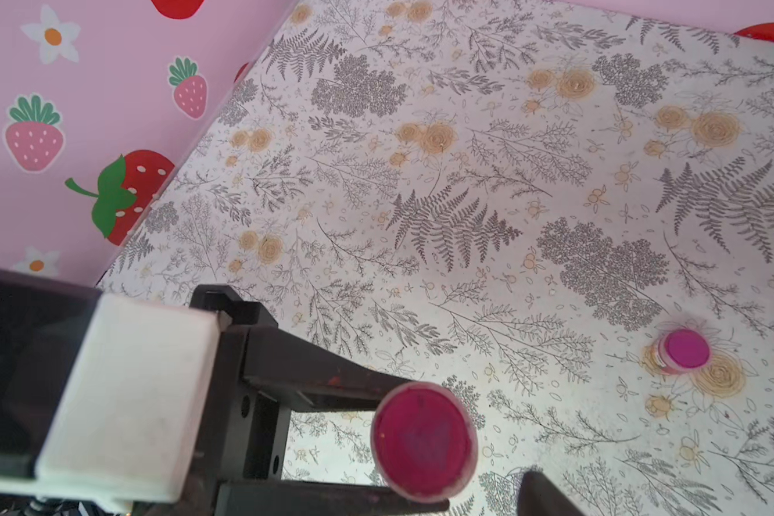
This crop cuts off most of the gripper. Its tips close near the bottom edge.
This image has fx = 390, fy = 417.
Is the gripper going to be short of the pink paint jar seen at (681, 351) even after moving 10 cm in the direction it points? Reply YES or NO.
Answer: YES
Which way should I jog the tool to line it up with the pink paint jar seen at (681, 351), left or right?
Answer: Right
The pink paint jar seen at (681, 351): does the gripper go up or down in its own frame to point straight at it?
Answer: Down
